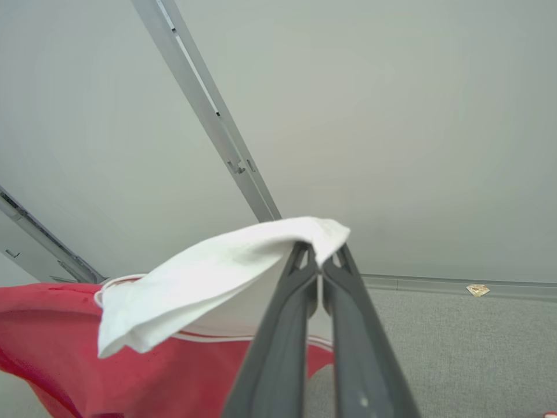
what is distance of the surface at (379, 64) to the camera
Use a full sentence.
Along the camera's viewing axis, the surface at (379, 64) is 449 mm out.

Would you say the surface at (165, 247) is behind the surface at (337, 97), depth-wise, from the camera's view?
Yes.

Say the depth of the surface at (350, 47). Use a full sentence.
The surface at (350, 47) has a depth from the camera of 450 mm.

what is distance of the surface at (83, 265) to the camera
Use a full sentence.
The surface at (83, 265) has a depth from the camera of 1494 mm.

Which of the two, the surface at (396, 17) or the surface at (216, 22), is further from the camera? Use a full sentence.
Between the surface at (396, 17) and the surface at (216, 22), the object deeper in the scene is the surface at (216, 22).

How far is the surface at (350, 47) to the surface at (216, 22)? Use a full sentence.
As the crow flies, the surface at (350, 47) to the surface at (216, 22) is 241 mm.

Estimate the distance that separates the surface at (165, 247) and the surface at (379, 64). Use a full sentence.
The surface at (379, 64) lies at a distance from the surface at (165, 247) of about 930 mm.

